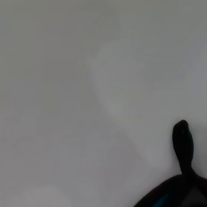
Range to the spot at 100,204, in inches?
8.8 in.
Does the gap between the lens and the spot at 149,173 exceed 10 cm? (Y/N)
Y.
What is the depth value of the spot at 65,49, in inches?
10.5 in.
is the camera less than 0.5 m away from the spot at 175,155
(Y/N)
Y.
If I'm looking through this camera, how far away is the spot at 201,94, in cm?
25.9 cm.
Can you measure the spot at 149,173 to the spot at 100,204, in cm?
4.2 cm.
